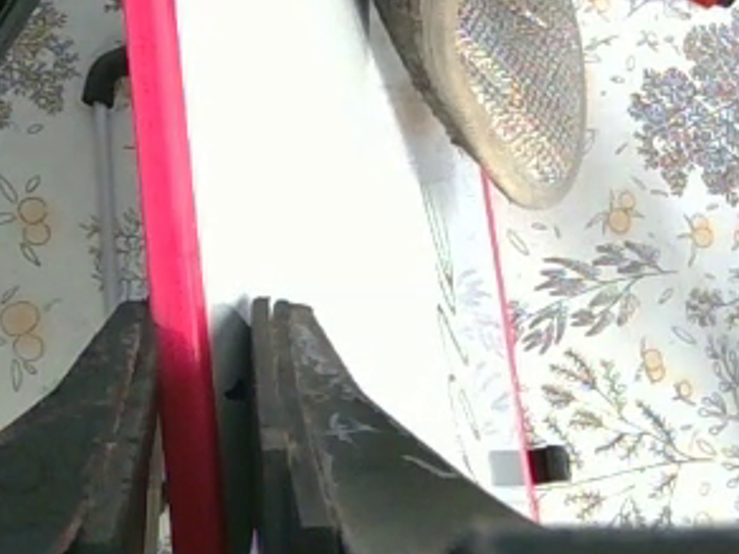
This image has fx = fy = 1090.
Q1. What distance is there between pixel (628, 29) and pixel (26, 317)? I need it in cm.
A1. 30.4 cm

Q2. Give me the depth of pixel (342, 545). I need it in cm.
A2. 7.1 cm

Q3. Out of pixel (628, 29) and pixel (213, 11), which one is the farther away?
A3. pixel (628, 29)

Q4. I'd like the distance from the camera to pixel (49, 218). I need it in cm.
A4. 35.6 cm

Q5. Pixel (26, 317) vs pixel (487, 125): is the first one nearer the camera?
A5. no

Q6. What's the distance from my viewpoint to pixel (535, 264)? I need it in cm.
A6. 45.5 cm

